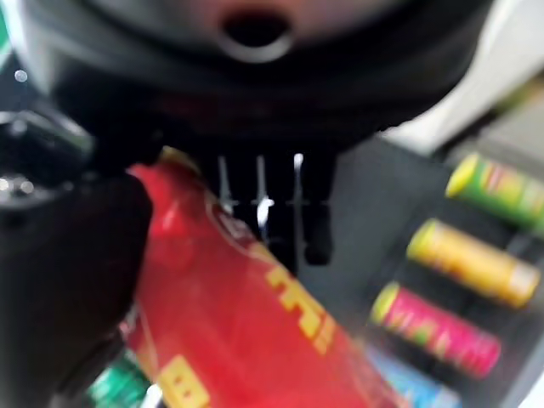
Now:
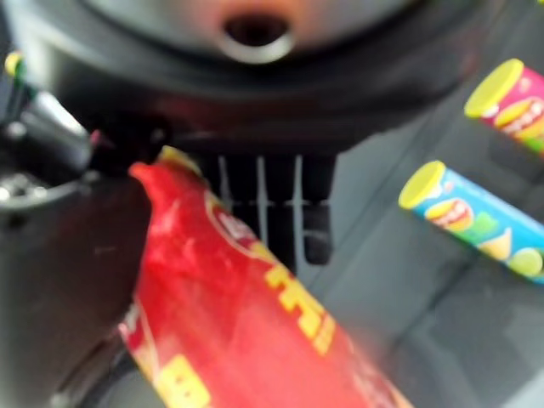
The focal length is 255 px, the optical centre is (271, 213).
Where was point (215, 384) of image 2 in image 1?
moved
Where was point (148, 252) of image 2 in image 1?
moved
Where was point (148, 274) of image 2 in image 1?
moved
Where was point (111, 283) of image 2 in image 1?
on the gripper
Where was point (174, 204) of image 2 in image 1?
moved
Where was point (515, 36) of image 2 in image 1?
[447, 277]
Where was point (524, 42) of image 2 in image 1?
[455, 281]
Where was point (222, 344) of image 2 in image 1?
moved
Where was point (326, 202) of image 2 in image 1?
on the gripper
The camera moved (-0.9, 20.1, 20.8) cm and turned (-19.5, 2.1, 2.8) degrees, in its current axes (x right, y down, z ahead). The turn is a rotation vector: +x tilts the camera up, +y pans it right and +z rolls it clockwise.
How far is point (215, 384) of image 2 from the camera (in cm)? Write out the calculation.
Match in image 1: it moved, so can't triangulate
Depth ~ 7.5 cm
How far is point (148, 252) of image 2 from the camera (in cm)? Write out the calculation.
Match in image 1: it moved, so can't triangulate
Depth ~ 8.3 cm
